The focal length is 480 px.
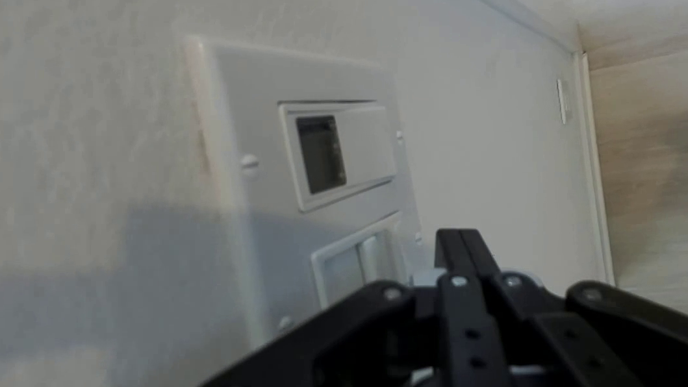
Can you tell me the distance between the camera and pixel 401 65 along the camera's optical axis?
0.765 feet

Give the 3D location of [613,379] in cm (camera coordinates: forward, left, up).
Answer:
(8.0, -4.7, -3.3)

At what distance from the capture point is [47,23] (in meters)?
0.095

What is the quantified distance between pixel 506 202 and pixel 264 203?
11.98 inches

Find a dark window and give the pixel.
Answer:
(321,154)

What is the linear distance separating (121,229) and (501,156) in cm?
34.4

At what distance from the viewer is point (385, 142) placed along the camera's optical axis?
191 mm

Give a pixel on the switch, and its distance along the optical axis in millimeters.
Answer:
(364,142), 177 millimeters

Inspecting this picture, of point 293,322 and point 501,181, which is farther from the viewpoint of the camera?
point 501,181

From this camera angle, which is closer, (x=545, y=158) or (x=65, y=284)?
(x=65, y=284)

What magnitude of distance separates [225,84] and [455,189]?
0.622ft

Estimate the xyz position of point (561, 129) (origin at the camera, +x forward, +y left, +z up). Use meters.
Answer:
(0.743, -0.346, 0.102)

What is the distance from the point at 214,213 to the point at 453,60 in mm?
228

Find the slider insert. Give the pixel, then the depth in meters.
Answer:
[340,274], 0.155 meters

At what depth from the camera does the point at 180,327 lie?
11.1cm

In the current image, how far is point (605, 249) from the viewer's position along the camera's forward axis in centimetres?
113.8

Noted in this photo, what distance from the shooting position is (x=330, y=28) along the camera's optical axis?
0.181m

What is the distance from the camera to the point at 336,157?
161 mm

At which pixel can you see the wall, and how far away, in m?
(80, 104), 0.098 m

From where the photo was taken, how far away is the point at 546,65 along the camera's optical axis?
0.663m

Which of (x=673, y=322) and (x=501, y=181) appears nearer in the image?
(x=673, y=322)
